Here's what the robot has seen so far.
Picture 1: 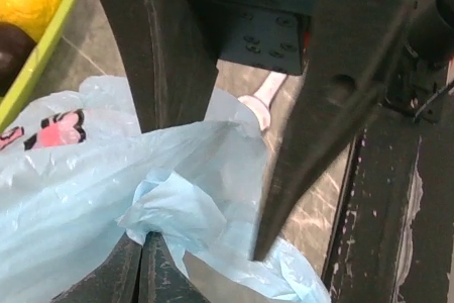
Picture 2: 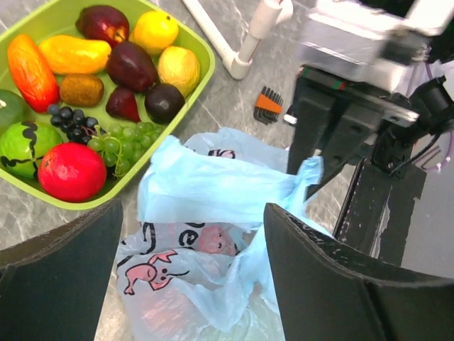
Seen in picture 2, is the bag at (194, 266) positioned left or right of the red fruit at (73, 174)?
right
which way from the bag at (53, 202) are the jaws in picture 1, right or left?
right
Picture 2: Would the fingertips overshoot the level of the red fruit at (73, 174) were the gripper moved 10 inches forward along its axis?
yep
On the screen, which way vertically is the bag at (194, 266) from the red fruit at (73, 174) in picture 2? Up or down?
down
